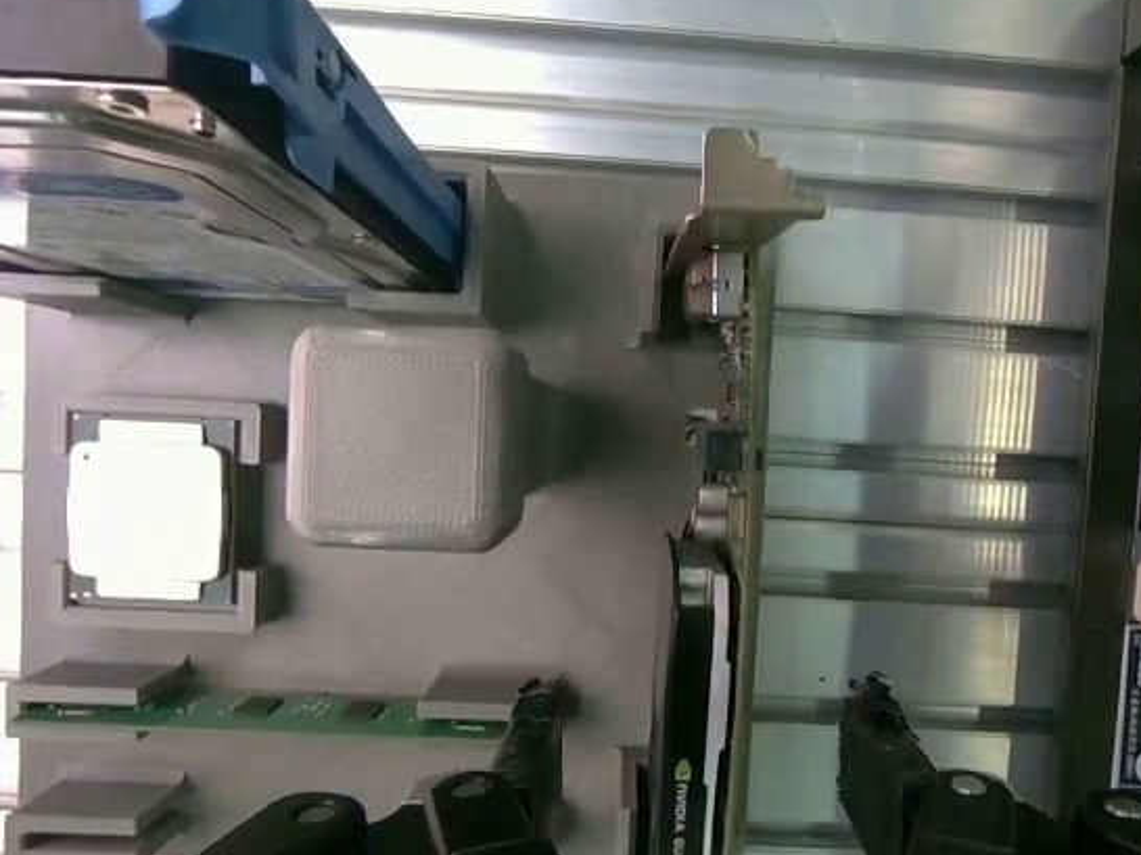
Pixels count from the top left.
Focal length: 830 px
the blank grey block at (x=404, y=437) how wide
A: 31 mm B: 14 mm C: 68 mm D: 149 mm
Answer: A
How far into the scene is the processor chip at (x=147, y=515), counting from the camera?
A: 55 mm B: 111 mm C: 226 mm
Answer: C
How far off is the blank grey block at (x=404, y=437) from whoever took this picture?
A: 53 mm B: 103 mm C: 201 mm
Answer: B
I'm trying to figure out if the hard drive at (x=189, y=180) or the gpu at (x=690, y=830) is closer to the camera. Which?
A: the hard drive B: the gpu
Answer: A
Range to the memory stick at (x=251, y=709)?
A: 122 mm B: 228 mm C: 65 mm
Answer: B
